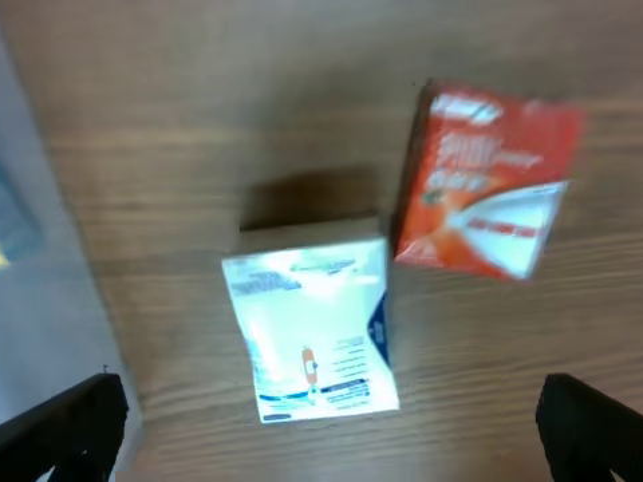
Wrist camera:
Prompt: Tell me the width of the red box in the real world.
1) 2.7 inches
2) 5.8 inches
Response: 1

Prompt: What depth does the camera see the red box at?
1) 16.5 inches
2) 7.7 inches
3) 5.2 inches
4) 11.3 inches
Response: 2

